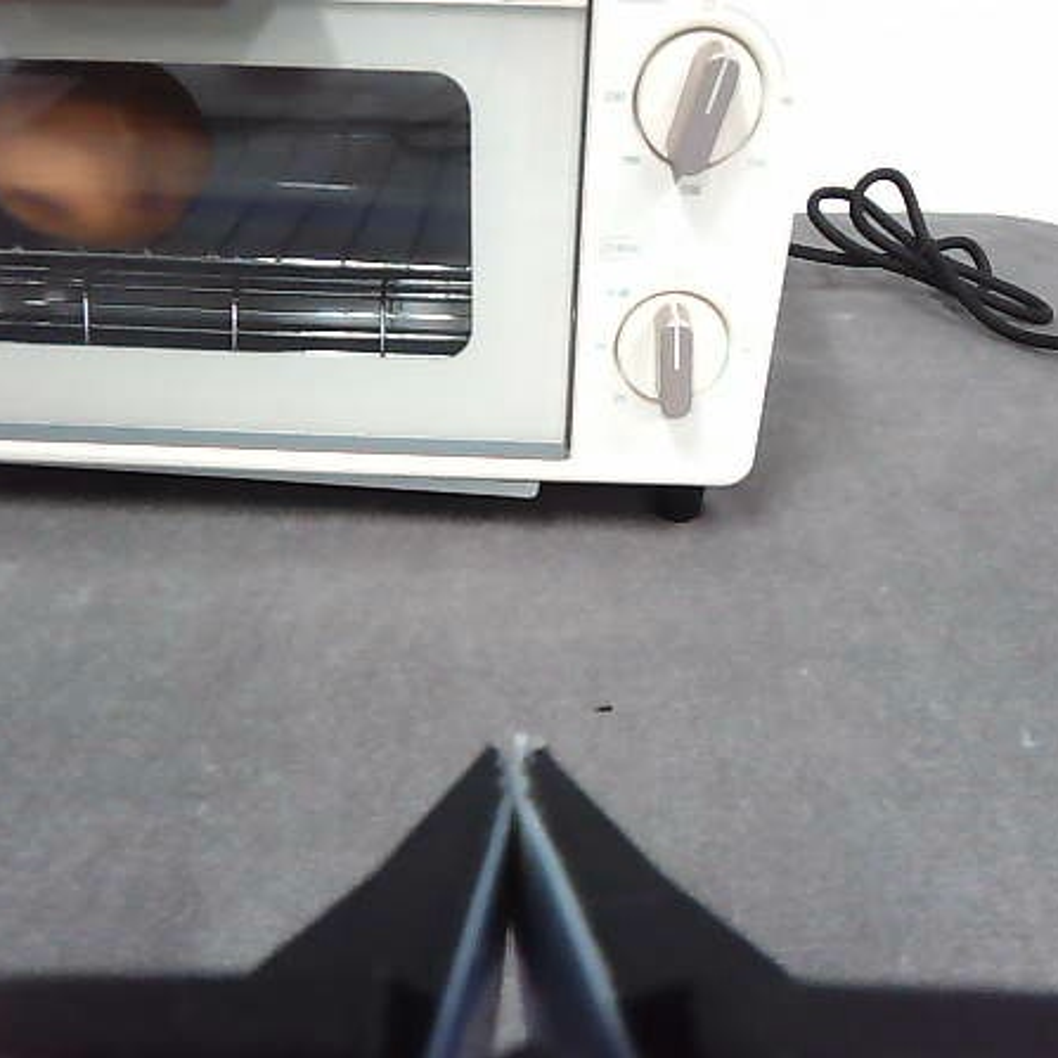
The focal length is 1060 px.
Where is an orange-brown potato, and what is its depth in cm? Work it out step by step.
Position in the image: (95, 147)
Edge pixels: (95, 65), (95, 247)
Size in pixels = 247 - 65 = 182 px
True size ≈ 5.5 cm
Distance from the camera = focal length * true size / size in pixels = 1060 * 5.5 / 182 = 32.0 cm
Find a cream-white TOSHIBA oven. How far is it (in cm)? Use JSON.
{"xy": [121, 273], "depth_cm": 34.8}
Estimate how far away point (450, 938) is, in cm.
8.4
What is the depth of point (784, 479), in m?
0.442
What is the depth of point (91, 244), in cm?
34.3
